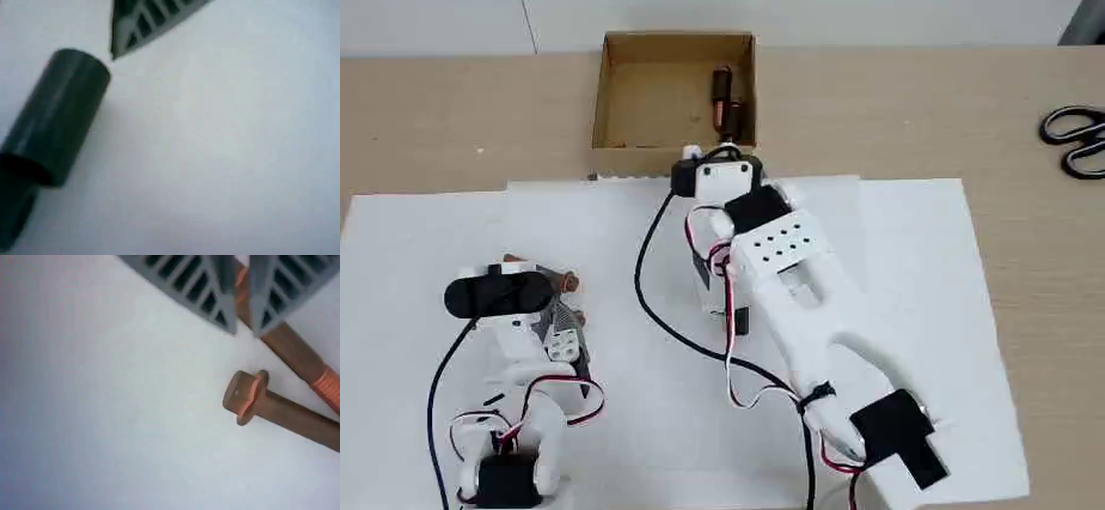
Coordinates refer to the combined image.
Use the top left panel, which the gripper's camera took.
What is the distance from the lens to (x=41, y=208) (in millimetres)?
94

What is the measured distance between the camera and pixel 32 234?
9.3 centimetres

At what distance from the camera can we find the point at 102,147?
0.098 m

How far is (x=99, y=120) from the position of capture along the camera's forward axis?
9.9 cm

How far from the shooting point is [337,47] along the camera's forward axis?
0.125 m

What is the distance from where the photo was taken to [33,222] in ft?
0.304
